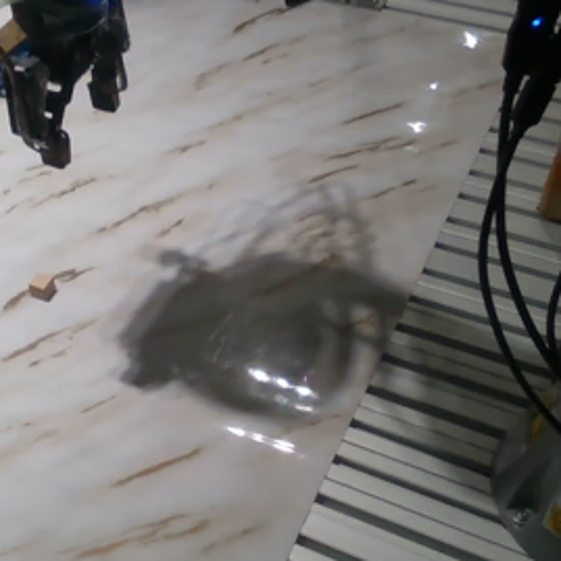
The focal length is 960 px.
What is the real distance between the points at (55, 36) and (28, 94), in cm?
4.9
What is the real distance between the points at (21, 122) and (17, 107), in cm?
1.9
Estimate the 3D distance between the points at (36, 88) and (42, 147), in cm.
6.7
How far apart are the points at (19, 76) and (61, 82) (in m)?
0.044
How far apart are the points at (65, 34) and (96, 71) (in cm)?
11.4
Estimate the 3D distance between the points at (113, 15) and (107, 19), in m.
0.009
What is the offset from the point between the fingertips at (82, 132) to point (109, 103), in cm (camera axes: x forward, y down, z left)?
2.0, -3.1, -2.2
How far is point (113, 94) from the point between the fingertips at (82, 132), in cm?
4.6
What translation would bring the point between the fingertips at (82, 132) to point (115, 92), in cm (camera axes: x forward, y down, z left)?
0.8, -3.7, -2.9
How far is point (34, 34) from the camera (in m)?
0.738
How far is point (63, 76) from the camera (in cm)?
76.8
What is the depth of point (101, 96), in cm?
86.7
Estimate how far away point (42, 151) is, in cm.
80.2
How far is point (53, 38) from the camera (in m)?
0.737
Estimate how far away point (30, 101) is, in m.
0.744
